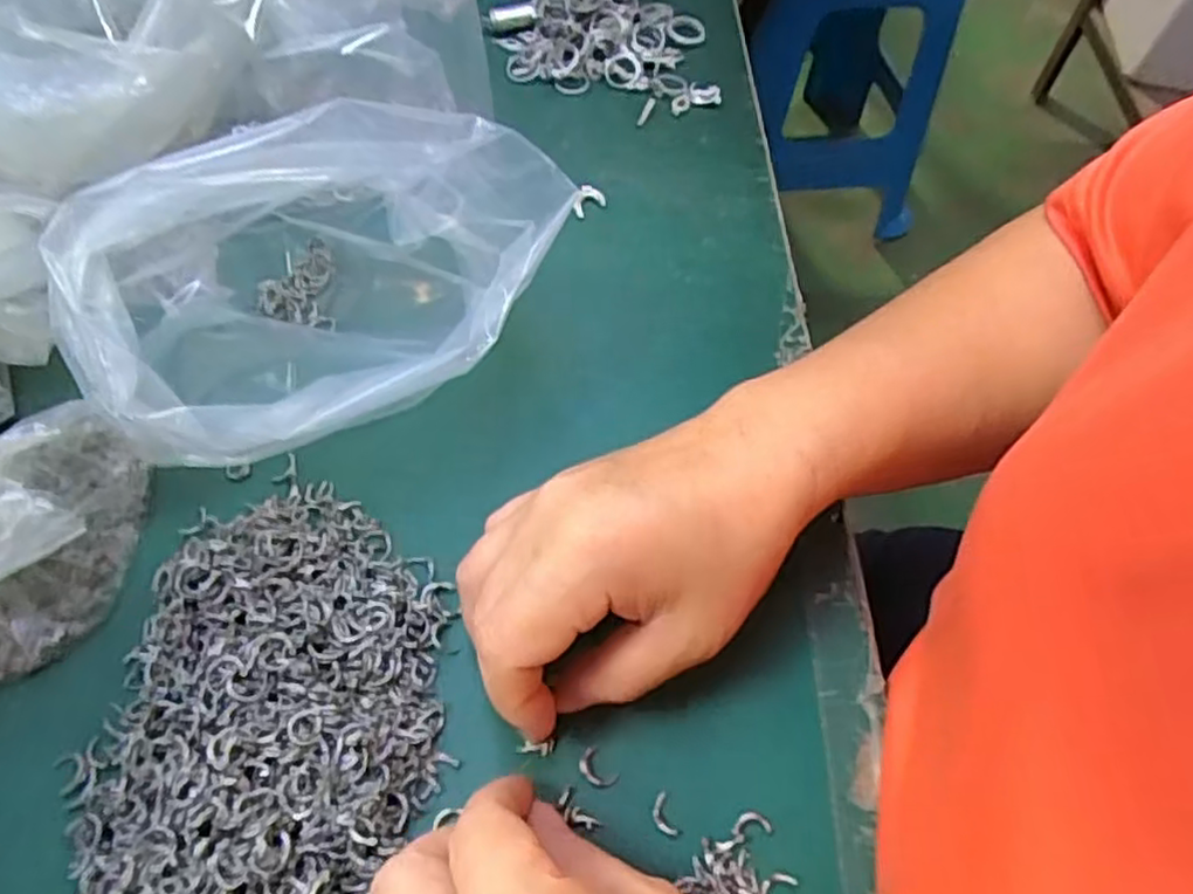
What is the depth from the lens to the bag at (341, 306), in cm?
31.5
